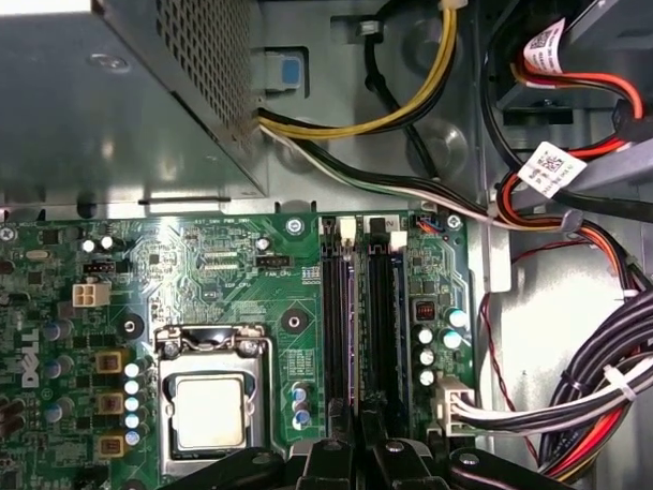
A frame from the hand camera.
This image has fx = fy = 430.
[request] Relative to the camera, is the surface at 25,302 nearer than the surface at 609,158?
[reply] No.
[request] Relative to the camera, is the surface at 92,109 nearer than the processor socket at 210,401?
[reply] Yes.
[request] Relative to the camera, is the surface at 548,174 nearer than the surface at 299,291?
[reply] Yes.
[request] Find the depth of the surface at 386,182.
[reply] 19.3 cm.
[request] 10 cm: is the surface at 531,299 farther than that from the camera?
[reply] Yes.
